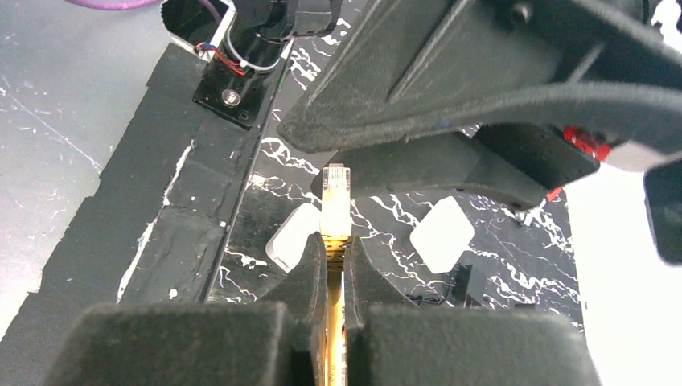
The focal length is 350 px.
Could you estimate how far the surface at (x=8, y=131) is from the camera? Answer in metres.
I'd say 0.27 m.
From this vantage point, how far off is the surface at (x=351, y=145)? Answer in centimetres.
11 cm, roughly.
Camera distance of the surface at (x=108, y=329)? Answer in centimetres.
3 cm, roughly.
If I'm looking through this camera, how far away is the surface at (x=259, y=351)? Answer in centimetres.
The surface at (x=259, y=351) sits about 3 cm away.
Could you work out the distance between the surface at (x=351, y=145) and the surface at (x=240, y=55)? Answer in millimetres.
Looks like 331 mm.
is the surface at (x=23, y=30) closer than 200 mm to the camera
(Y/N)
N
